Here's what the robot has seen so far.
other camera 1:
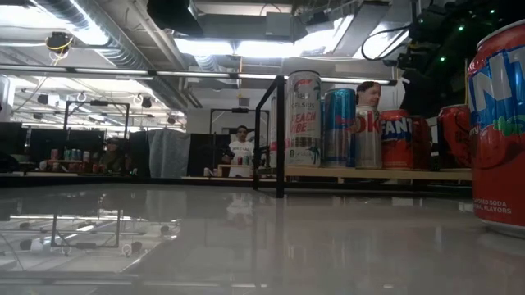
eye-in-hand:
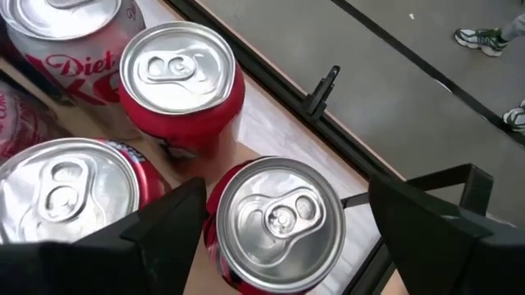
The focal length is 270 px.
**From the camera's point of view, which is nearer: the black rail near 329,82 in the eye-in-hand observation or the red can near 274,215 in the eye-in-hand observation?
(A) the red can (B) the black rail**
(A)

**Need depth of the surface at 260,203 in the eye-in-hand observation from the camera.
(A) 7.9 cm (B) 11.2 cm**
(B)

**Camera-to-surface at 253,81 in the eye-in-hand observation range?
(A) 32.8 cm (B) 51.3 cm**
(A)

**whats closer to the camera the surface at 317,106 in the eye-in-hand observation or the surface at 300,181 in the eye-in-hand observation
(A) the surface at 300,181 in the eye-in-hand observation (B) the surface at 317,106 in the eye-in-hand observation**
(A)

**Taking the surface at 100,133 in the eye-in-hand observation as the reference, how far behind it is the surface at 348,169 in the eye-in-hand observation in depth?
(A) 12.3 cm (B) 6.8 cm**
(B)

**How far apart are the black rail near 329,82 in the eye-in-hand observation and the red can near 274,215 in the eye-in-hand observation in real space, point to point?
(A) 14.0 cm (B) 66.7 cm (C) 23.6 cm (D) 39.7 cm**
(C)

